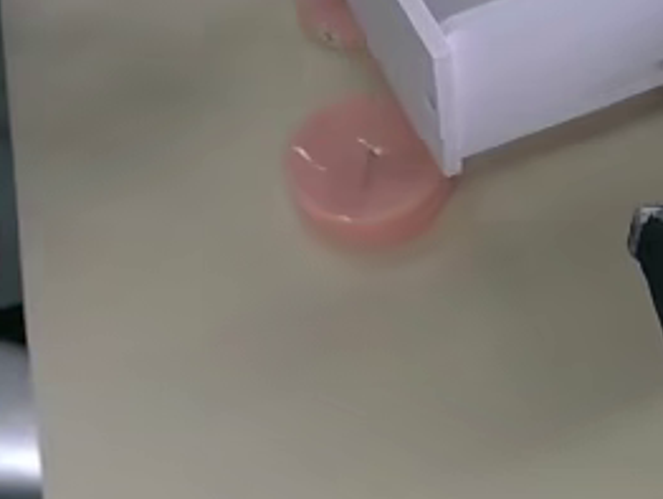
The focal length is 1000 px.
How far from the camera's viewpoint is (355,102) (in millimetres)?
371

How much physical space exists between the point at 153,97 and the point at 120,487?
160 mm

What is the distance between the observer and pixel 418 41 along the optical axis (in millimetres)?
269

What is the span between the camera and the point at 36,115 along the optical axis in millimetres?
397

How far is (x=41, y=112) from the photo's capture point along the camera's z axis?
39.7 centimetres

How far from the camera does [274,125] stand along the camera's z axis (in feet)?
1.240

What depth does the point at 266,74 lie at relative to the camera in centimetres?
39.2

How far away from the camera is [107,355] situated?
0.333 m

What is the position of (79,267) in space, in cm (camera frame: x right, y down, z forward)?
(-9.1, 0.6, 35.4)

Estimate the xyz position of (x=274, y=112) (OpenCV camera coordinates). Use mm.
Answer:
(-22, -53, 381)

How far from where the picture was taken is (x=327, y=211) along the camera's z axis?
13.66 inches

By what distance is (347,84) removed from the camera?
0.383 meters

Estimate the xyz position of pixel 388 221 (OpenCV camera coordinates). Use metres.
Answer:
(0.019, -0.010, 0.341)
